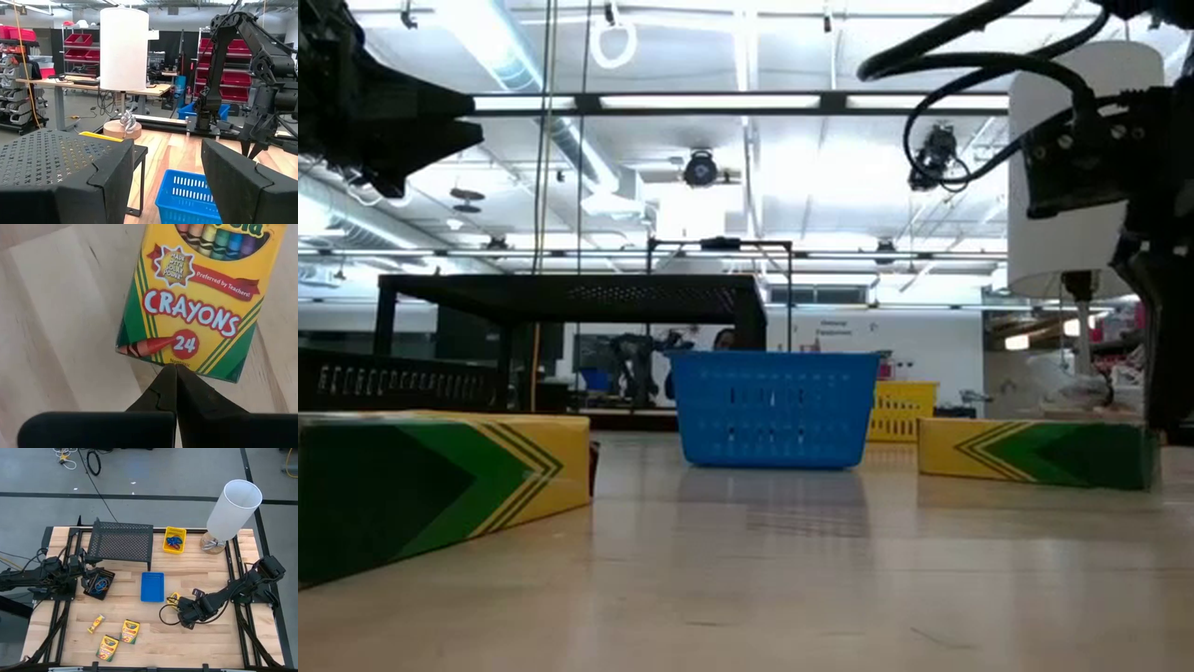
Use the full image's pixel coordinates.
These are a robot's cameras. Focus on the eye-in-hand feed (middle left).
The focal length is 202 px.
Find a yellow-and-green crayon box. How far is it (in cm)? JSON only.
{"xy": [203, 298], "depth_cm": 10.6}
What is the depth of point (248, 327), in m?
0.11
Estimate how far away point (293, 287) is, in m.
0.14
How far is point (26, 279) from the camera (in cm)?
12.1
